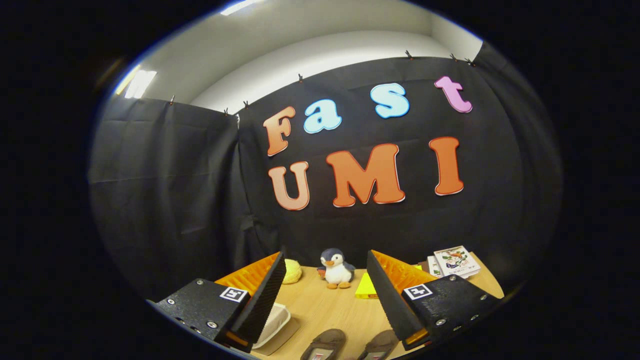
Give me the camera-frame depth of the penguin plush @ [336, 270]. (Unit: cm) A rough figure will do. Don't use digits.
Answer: sixty-two centimetres
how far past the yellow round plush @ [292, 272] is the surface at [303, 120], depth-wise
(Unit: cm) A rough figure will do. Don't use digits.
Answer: twenty-four centimetres
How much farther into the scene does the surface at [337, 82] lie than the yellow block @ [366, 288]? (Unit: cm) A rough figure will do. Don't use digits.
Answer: twenty-six centimetres
